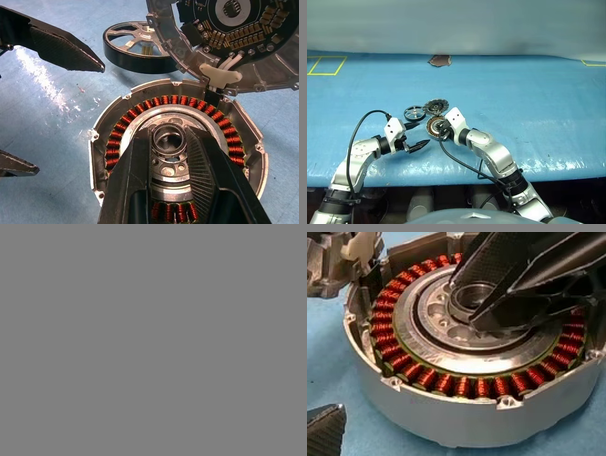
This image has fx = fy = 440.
Given the housing at column 480, row 362 and pixel column 316, row 350, return the one closer to the camera.
Answer: housing at column 480, row 362
the depth at pixel column 440, row 330 (cm)? Number only.
Answer: 14.7
What is the depth value of pixel column 372, row 255 (cm)? Number only.
Answer: 16.5
Would you say pixel column 512, row 372 lies more than 20 centimetres from where the camera is? (Y/N)
Answer: N
Tell me the distance between the camera and pixel column 350, row 380. [cm] Number only.
Answer: 16.9
how far away is pixel column 582, row 356 from the camera in this shot
[cm] Number only.
Answer: 14.5
What's the distance from my viewpoint to pixel column 530, row 396 (cm)? Number only.
Answer: 12.1
